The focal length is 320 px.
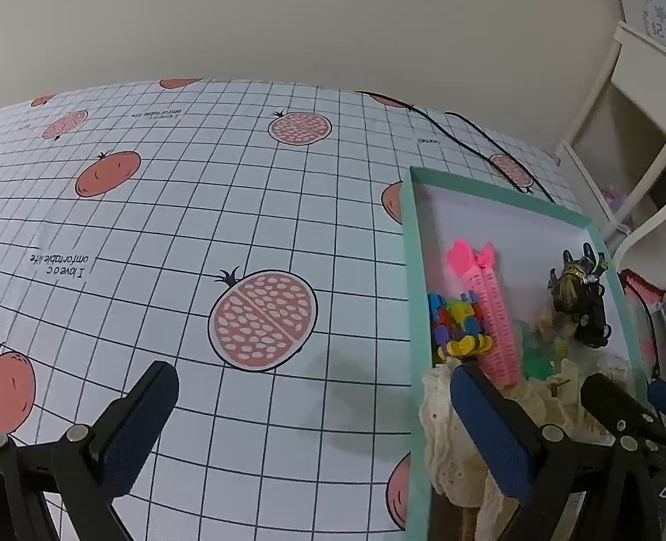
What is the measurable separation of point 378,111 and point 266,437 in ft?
1.207

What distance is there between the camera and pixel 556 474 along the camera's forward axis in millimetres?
49

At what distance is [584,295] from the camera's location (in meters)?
0.177

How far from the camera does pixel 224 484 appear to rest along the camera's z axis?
135 mm

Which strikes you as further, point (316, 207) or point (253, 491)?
point (316, 207)

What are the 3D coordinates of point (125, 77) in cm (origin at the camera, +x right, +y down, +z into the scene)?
(-33.9, -32.4, 38.3)

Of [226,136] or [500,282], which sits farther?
[226,136]

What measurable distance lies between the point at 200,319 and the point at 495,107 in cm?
53.0

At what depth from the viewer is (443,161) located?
12.73 inches

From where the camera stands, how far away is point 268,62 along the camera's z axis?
0.407m

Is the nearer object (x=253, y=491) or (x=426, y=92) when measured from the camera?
(x=253, y=491)

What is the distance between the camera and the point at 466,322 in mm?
166

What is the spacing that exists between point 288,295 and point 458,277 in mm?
124

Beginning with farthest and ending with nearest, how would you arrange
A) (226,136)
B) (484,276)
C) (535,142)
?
(535,142) → (226,136) → (484,276)

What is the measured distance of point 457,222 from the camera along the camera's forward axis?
10.36 inches

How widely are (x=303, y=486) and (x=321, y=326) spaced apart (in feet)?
0.318

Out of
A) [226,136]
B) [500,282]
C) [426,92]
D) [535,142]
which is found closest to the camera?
[500,282]

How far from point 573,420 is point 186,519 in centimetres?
23.2

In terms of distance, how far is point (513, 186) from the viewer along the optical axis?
329mm

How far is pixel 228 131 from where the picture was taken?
0.977ft

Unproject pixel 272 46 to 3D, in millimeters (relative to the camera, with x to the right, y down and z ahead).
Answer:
(-84, -331, 388)

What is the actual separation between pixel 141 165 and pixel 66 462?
11.10 inches

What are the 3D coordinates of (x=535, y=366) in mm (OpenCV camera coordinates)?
(126, 59, 166)
